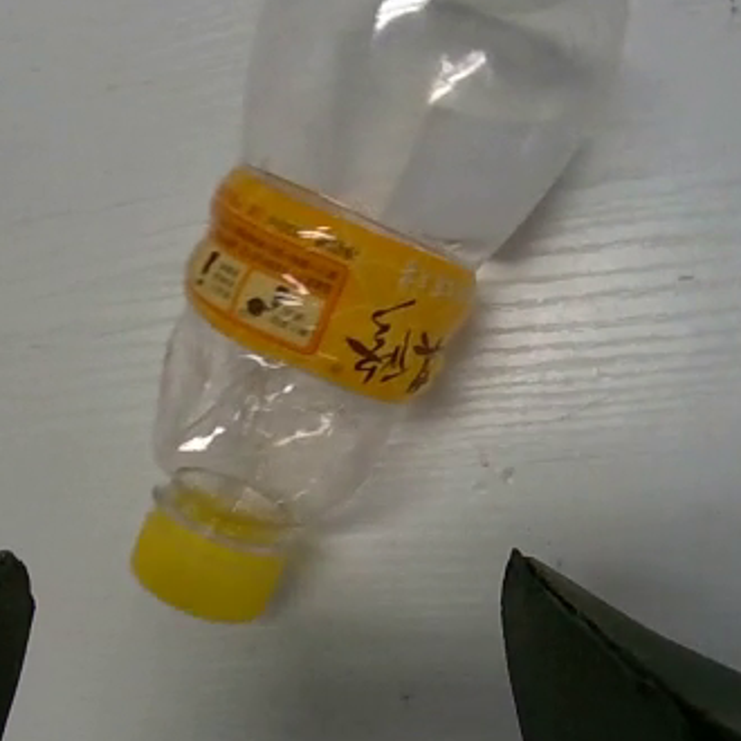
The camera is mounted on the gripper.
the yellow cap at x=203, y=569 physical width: 3.2 cm
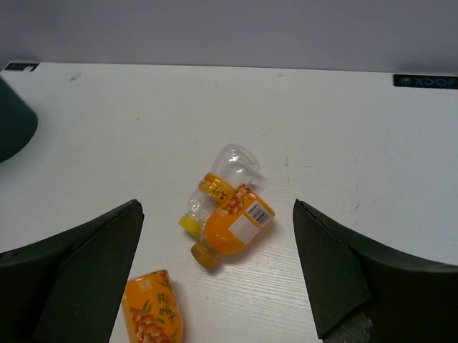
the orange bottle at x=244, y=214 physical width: 5.9 cm
